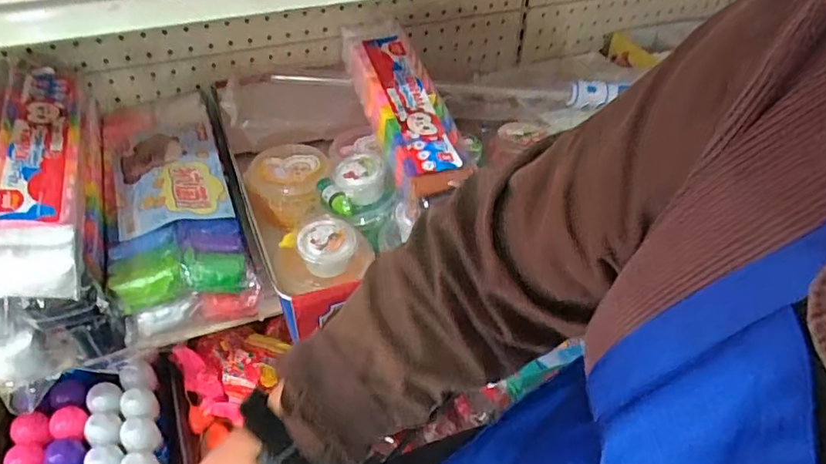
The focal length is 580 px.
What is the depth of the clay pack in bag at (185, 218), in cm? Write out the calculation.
Opposite edges: (128, 107), (205, 334)
True span: about 27.5 cm
Span in pixels = sqrt((205 - 128)^2 + (334 - 107)^2) = 240 px
Depth = focal length * true span / span in pixels = 580 * 27.5 / 240 = 66.5 cm
